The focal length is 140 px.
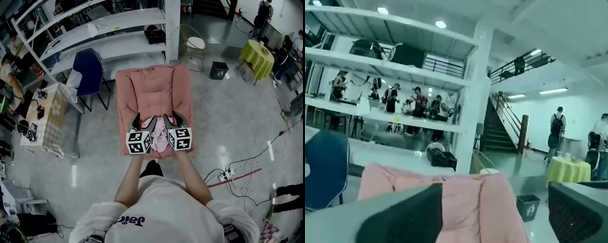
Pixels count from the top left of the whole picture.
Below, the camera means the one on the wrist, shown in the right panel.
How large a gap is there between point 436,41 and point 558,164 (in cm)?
207.4

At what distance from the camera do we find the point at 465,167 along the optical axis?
1.669 m

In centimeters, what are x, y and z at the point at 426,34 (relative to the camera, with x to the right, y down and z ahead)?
(-30.7, -79.9, 123.6)

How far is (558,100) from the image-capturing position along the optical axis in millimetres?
3753

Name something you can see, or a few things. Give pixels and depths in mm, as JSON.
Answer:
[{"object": "seat", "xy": [475, 225], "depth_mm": 534}]

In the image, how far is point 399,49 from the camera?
1.130 metres

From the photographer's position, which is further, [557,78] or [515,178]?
[557,78]

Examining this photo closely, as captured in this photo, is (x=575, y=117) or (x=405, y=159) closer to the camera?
(x=405, y=159)

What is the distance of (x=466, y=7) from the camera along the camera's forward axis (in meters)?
1.667

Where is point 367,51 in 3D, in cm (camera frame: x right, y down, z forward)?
(-87.3, -63.7, 124.5)

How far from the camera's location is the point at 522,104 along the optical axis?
527.7 centimetres

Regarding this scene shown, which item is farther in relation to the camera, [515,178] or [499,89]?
[499,89]

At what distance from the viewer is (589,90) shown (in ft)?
9.138

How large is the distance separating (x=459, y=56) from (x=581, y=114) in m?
3.661

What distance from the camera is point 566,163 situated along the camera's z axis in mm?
1452

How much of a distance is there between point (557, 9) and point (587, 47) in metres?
1.123

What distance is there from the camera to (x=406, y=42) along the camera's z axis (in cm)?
150.2

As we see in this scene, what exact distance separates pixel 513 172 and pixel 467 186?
2056 millimetres
